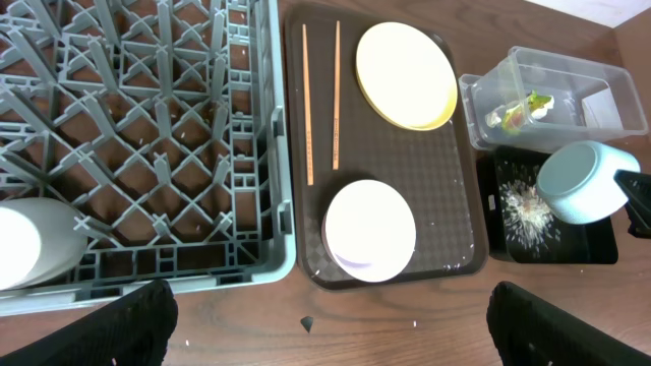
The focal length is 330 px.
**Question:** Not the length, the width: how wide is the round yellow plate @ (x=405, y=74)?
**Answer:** 7.4 in

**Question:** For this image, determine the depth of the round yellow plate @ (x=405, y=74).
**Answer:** 20.8 in

